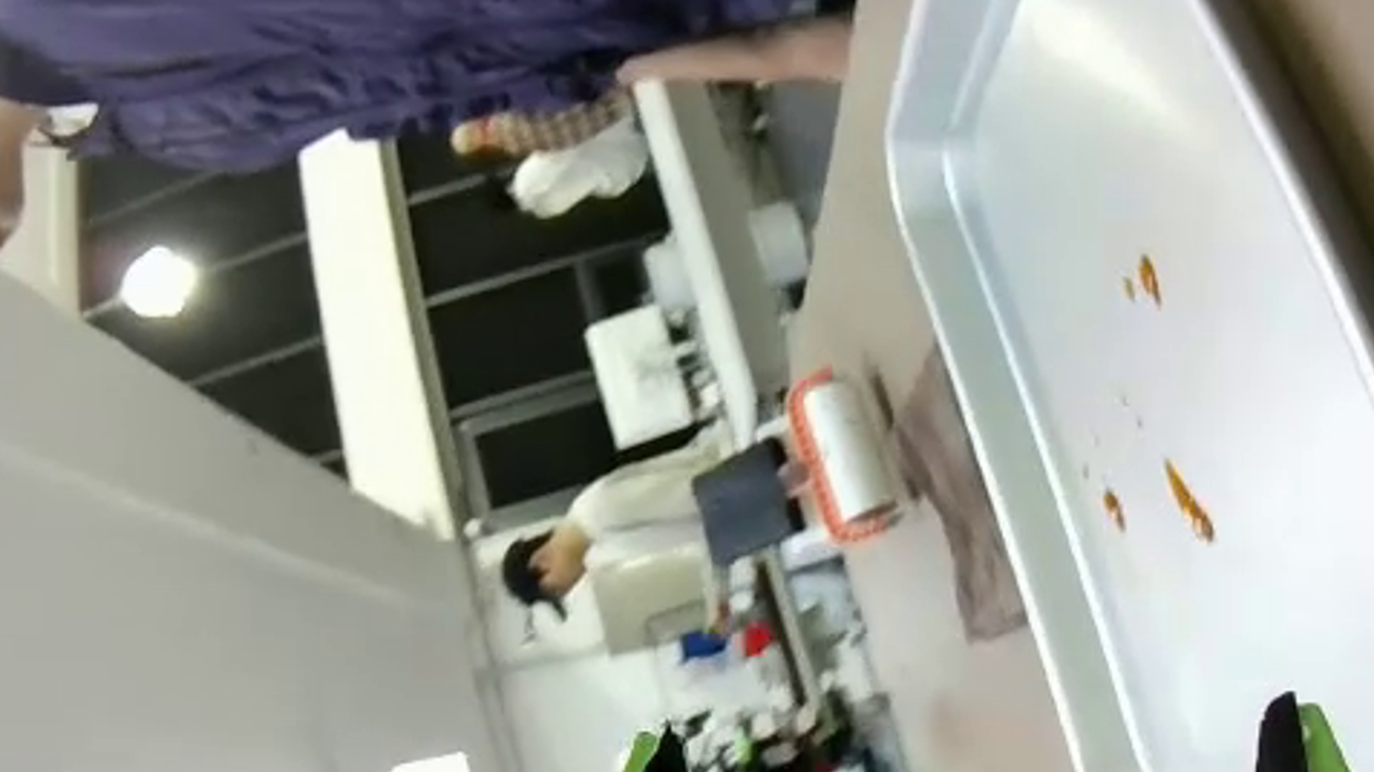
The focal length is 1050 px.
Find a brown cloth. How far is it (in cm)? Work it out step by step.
Position in the image: (949, 476)
Opposite edges: (913, 388), (995, 634)
Size in pixels = √((995 - 913)² + (634 - 388)²) = 259 px
Actual size ≈ 16.6 cm
Depth = focal length · actual size / size in pixels = 1050 · 16.6 / 259 = 67.3 cm
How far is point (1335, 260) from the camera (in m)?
0.201
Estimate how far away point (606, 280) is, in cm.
618.0
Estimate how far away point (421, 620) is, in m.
4.704
